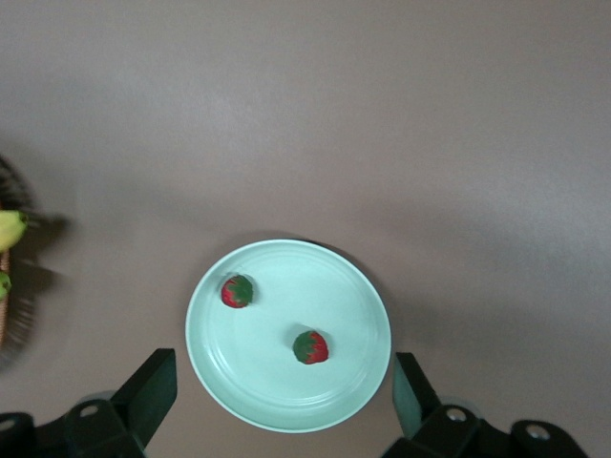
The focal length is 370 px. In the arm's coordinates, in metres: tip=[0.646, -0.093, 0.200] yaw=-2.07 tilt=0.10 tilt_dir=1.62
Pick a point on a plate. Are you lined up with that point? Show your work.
Plate: at (228, 381)
Spot straight below the gripper: (315, 269)
Gap right in the image ≈ -0.092 m
Gap up in the image ≈ -0.120 m
Image right, in the arm's axes = (cos(yaw), sin(yaw)) = (cos(-2.07), sin(-2.07)) = (-0.479, -0.878)
Image up, in the arm's axes = (-sin(yaw), cos(yaw)) = (0.878, -0.479)
Move = gap right · image right + gap up · image up = -0.092 · (-0.479, -0.878) + (-0.120) · (0.878, -0.479) = (-0.061, 0.138) m
New position = tip + move = (0.646, -0.093) + (-0.061, 0.138) = (0.585, 0.045) m
Length of the move = √((-0.061)² + 0.138²) = 0.151 m
Lined up (within 0.02 m)? 0.151 ≥ 0.02, so no
